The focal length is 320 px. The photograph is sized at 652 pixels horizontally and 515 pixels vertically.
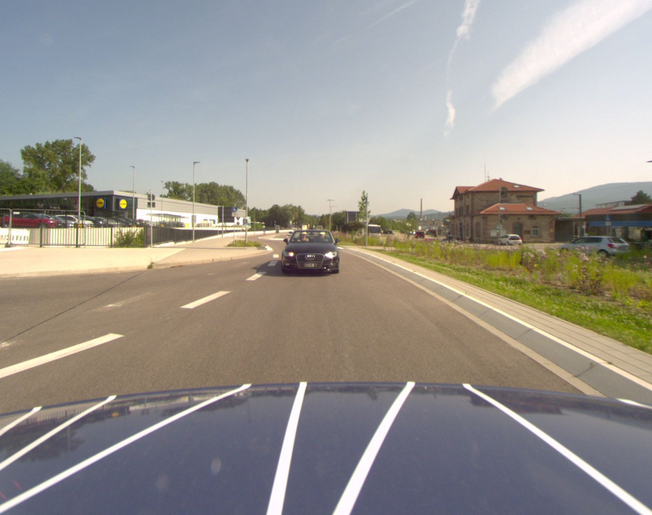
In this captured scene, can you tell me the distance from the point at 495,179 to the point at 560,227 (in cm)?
1276

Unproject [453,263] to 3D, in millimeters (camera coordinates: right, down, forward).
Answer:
(5087, 162, 13295)

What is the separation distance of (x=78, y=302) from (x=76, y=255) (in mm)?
9265

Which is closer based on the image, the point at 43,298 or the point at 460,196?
the point at 43,298

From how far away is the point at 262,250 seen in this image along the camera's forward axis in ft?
63.0

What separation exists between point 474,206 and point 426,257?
43401 millimetres

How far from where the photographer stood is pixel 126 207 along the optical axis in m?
58.2

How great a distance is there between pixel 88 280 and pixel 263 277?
200 inches

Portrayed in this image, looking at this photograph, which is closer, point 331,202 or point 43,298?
point 43,298

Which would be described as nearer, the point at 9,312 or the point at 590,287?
the point at 9,312

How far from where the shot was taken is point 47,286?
8.17m

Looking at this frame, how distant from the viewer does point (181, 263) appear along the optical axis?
12.1 meters

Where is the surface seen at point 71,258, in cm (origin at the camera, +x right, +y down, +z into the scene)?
(-1078, 2, 1281)

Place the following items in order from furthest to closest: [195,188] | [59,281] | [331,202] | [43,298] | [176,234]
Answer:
1. [331,202]
2. [195,188]
3. [176,234]
4. [59,281]
5. [43,298]

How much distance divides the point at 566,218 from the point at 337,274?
50.6 metres

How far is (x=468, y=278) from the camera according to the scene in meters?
10.1

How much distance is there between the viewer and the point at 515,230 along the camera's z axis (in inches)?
1921

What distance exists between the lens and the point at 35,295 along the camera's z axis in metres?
7.16

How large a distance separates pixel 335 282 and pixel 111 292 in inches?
229

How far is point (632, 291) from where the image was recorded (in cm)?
853

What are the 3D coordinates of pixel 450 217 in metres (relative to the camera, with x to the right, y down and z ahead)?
(27.99, -9.50, 74.09)

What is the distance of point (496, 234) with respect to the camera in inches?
1934

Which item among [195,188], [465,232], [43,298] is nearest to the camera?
[43,298]
